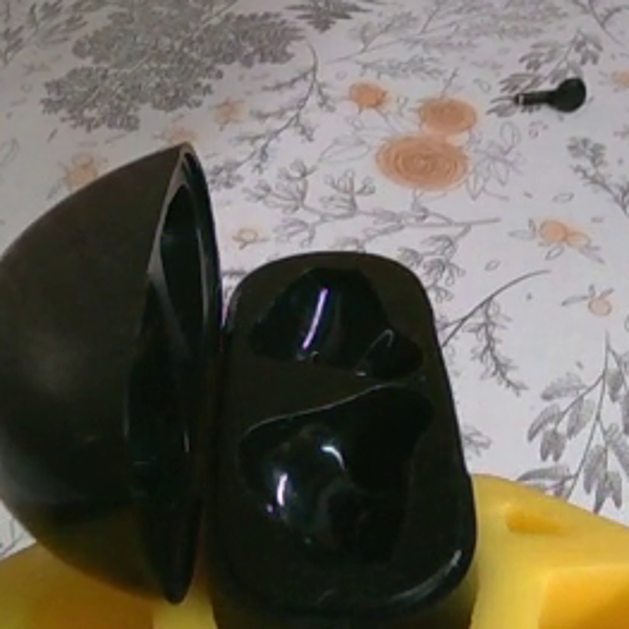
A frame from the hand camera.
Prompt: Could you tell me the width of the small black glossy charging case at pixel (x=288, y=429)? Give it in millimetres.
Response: About 44 millimetres.

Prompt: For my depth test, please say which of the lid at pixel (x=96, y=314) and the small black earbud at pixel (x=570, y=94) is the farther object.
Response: The small black earbud is the more distant one.

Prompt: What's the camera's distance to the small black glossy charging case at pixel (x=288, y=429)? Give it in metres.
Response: It's 0.076 metres away.

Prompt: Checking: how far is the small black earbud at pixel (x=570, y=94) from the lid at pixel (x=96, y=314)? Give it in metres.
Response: Somewhere around 0.398 metres.

